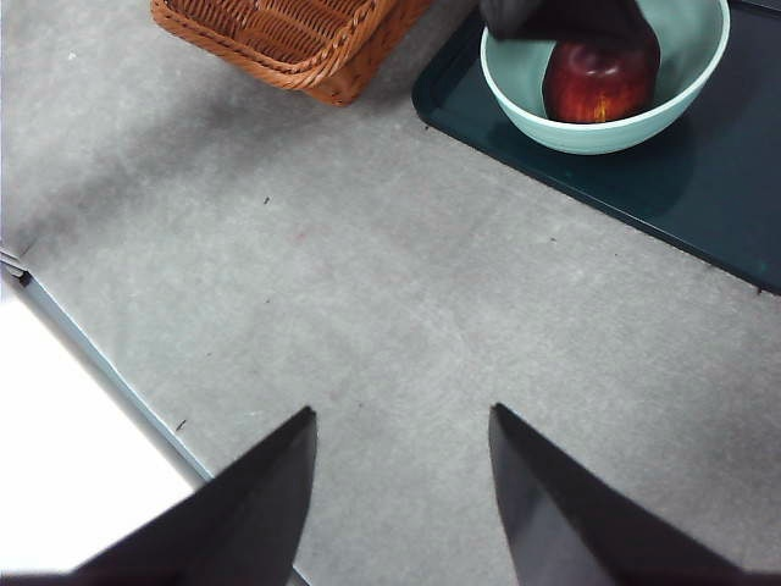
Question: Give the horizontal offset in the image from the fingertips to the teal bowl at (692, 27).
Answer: About 15.3 cm right.

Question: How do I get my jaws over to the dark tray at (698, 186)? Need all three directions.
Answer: Approximately 15.9 cm right, 1.8 cm up and 19.2 cm forward.

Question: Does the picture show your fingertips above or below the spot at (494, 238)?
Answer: The fingertips appear below the spot at (494, 238) in the picture.

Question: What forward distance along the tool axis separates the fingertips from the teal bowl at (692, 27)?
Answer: Around 21.5 cm forward.

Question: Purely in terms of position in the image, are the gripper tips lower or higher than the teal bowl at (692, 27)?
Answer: In the image, the gripper tips appear lower than the teal bowl at (692, 27).

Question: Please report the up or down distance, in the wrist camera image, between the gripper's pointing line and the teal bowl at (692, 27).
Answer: Move 9.7 cm up.

